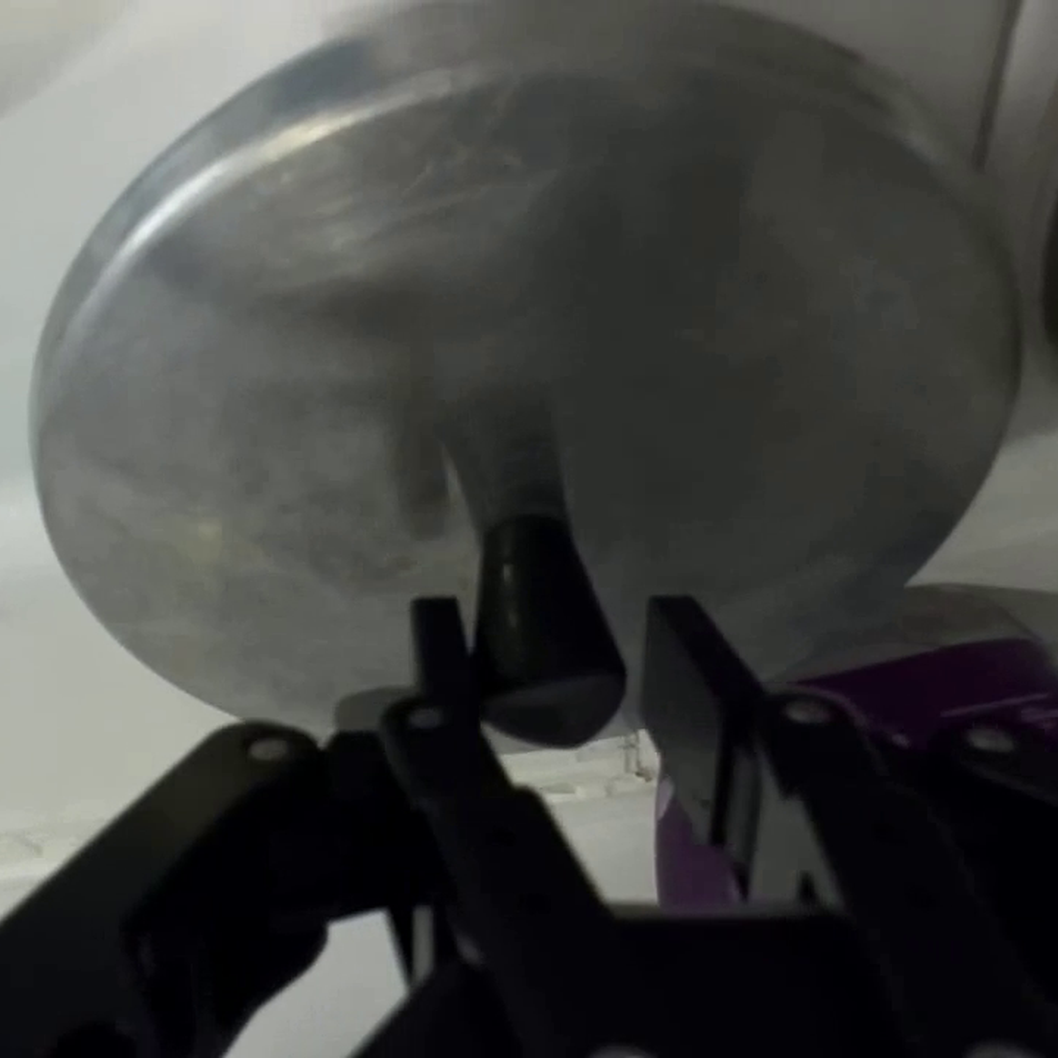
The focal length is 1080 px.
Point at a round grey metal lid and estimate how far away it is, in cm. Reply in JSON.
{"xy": [562, 259], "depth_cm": 13.7}
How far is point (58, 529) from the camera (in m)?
0.173
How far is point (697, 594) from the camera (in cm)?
19.0
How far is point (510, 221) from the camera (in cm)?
13.2
